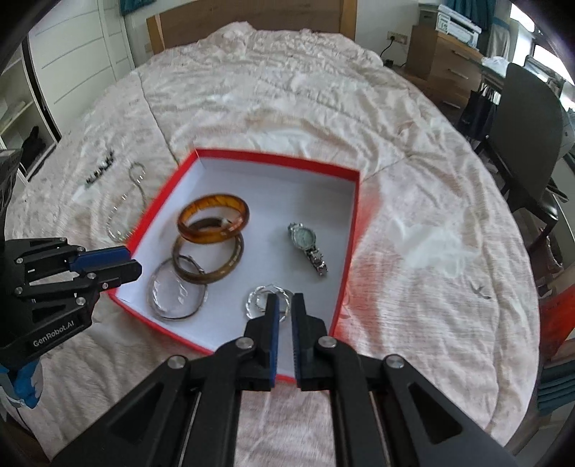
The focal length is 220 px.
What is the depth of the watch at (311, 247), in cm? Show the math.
Actual size: about 5.2 cm
Endpoints: (291, 223), (325, 263)
Apparent size = sqrt((325 - 291)^2 + (263 - 223)^2) = 52 px
Depth = focal length * actual size / apparent size = 220 * 5.2 / 52 = 22.0 cm
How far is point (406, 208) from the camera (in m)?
0.222
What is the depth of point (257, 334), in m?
0.084
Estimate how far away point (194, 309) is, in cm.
18.5
